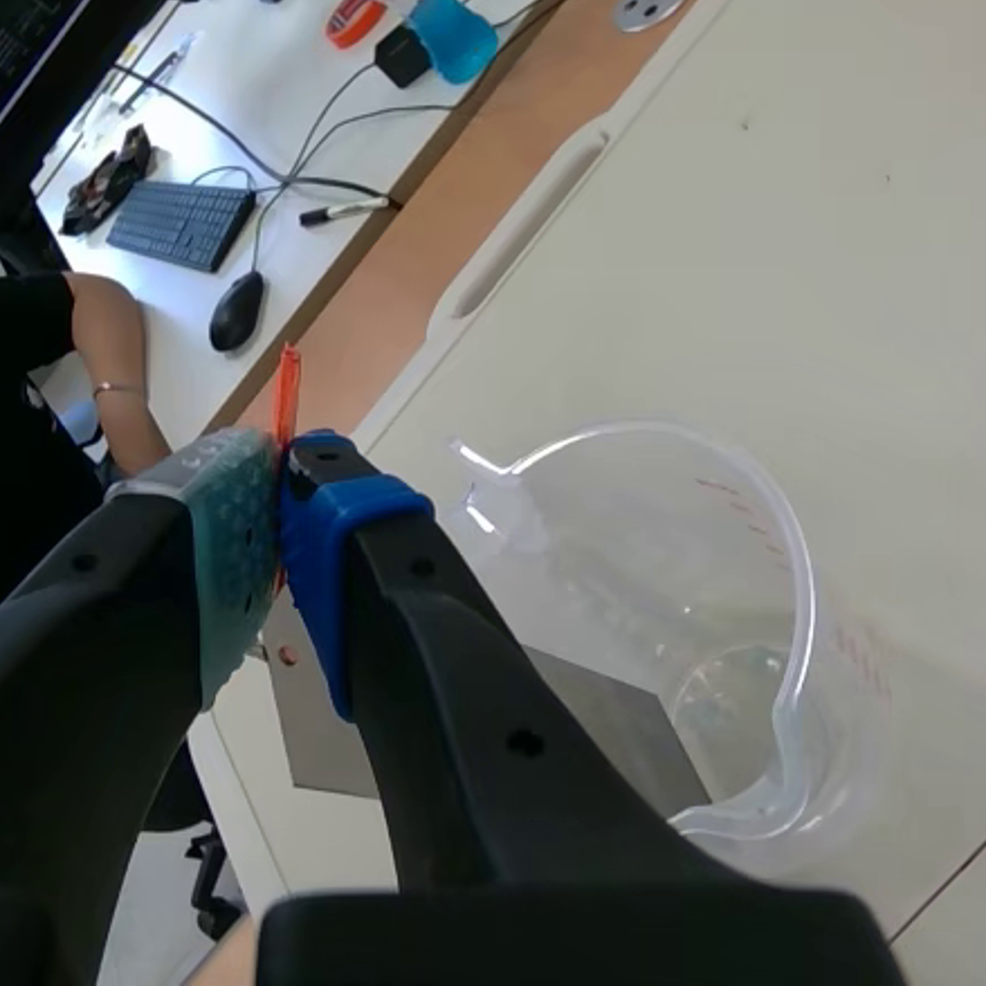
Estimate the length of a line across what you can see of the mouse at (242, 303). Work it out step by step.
Physical size ≈ 10.1 cm
Edges: (219, 351), (258, 273)
Size in the image = √((258 − 219)² + (351 − 273)²) = 87 px
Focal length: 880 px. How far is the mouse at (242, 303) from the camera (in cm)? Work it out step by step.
Depth = focal length × physical size ÷ size in the image = 880 × 10.1 ÷ 87 = 102.2 cm
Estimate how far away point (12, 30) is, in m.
1.162
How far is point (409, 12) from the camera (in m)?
0.892
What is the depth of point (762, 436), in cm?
27.3
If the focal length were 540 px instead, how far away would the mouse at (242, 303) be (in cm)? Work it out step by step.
Depth = focal length × physical size ÷ size in the image = 540 × 10.1 ÷ 87 = 62.7 cm
